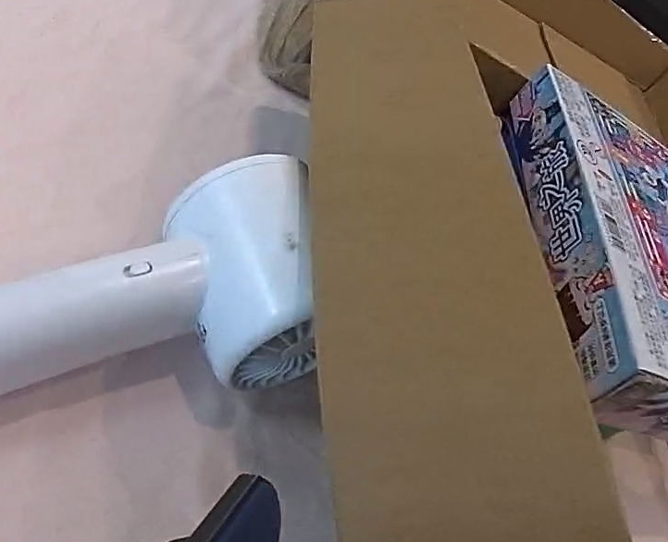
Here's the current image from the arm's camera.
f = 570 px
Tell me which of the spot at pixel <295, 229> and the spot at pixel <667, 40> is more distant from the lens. The spot at pixel <667, 40>, I'd say.
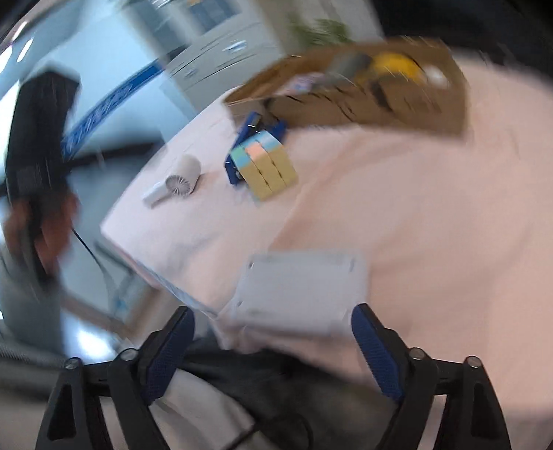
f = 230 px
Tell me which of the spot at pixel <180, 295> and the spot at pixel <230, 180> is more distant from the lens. The spot at pixel <230, 180>, I'd say.
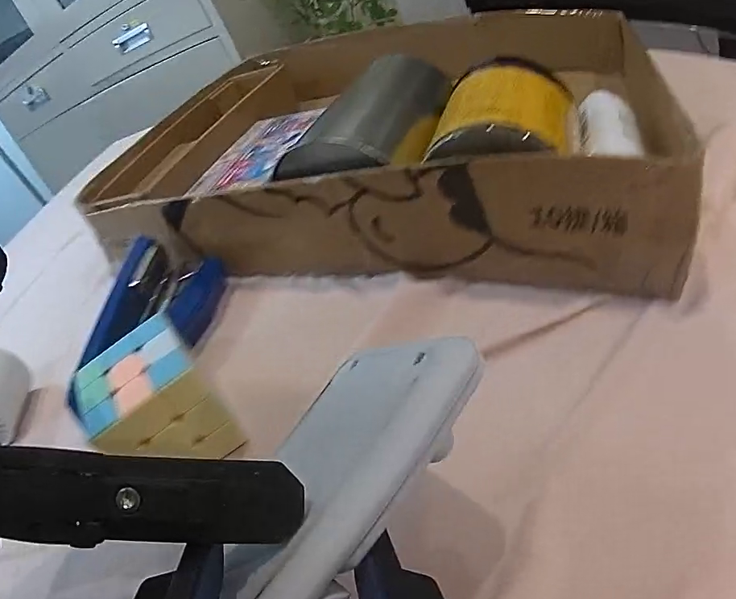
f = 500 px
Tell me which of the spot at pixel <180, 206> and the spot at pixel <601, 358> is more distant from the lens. The spot at pixel <180, 206>, I'd say.
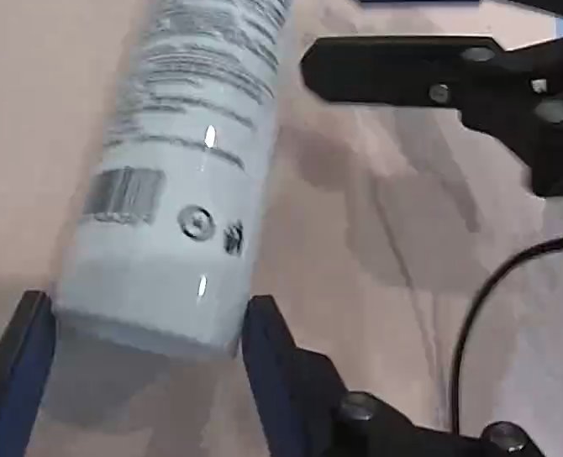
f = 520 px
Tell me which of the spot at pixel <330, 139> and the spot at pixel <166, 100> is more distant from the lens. The spot at pixel <330, 139>, I'd say.
